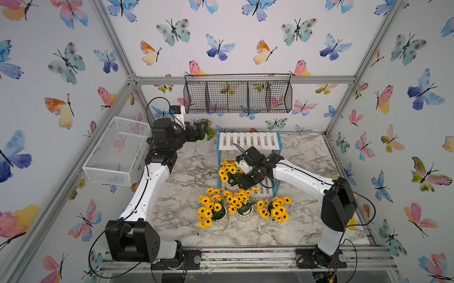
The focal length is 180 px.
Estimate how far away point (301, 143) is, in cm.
117.8
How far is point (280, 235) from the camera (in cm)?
82.2
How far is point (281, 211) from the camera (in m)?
0.717
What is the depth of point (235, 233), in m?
0.825
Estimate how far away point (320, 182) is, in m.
0.505
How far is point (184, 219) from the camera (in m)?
0.865
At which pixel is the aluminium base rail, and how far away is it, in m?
(251, 258), 0.766 m
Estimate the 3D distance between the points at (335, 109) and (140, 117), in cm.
120.4
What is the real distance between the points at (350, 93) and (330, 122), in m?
0.231
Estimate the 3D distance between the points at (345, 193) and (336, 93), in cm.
76.2
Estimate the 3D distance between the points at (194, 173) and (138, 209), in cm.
59.7
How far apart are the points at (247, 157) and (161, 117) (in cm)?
75.3
